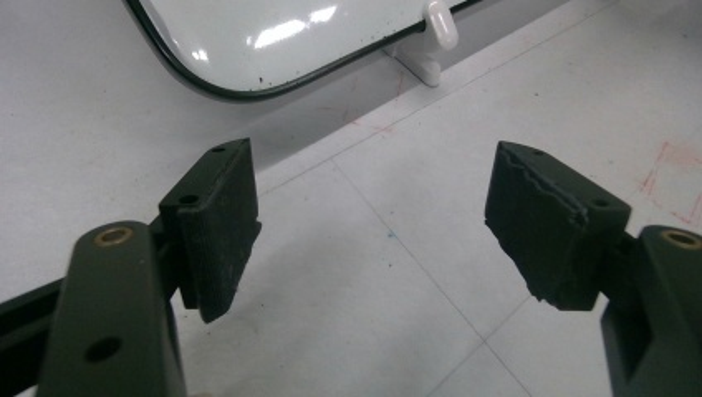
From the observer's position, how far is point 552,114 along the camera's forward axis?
186mm

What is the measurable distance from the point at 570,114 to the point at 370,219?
128 mm

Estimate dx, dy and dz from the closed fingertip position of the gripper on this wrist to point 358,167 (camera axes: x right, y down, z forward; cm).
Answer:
(-0.2, -0.9, 4.8)

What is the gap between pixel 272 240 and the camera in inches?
5.31

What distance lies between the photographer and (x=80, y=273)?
63mm

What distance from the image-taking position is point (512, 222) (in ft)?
0.311

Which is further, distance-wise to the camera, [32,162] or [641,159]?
[641,159]

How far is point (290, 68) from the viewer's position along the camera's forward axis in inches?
5.22

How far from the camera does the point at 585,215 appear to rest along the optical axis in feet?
0.239

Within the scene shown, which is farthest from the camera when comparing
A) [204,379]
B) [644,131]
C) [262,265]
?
[644,131]

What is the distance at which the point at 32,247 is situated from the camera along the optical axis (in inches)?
4.86

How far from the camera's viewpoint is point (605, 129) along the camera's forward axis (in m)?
0.186

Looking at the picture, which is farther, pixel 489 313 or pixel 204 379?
pixel 489 313

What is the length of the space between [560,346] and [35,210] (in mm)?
197

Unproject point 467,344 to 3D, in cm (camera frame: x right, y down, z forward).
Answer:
(4.1, 5.1, 12.5)

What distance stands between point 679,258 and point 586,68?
18.6 centimetres

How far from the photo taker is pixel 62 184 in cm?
13.7

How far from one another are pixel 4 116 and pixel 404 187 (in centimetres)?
16.9

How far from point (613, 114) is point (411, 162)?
0.122m

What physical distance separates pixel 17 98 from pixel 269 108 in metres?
0.106

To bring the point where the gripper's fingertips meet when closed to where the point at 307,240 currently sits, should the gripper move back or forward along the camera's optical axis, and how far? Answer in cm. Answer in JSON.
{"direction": "forward", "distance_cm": 2.9}

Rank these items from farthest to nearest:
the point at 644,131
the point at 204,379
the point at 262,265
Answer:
the point at 644,131
the point at 262,265
the point at 204,379

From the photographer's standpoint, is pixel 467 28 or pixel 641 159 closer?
pixel 641 159

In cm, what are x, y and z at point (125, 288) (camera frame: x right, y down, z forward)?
(-3.8, 1.5, 6.0)

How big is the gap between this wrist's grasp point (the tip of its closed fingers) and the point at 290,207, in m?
0.046

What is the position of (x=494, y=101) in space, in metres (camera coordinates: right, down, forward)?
(0.074, -0.050, 0.186)

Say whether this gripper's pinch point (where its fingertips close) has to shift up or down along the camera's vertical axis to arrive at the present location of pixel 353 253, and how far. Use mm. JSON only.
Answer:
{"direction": "down", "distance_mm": 26}
